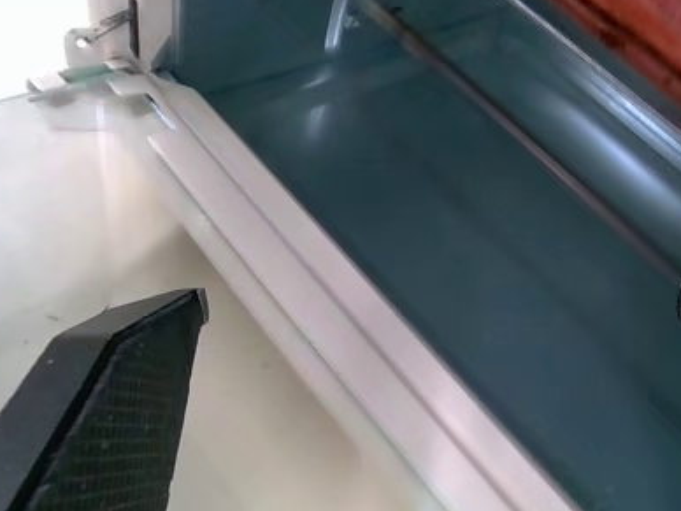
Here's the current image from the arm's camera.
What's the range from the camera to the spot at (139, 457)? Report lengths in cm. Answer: Roughly 8.1 centimeters.
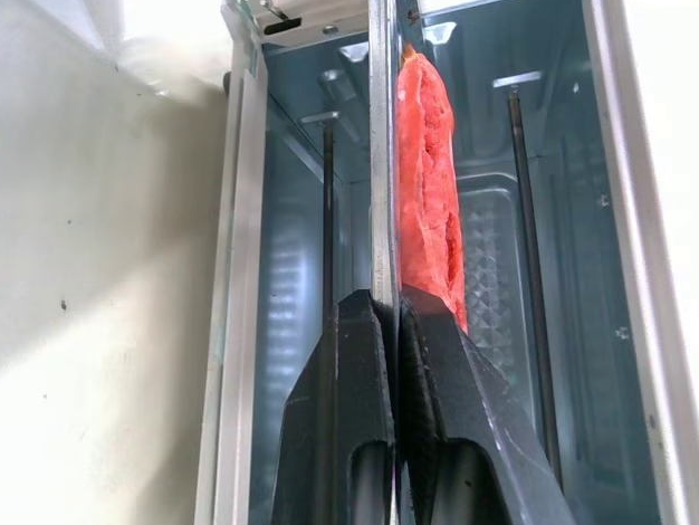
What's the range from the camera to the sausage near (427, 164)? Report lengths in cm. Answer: Roughly 10.7 centimeters.
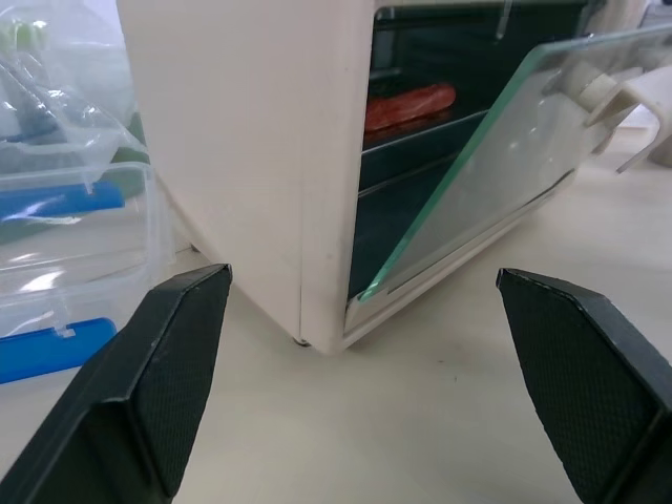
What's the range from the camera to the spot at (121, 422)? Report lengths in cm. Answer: Roughly 5.8 centimeters.
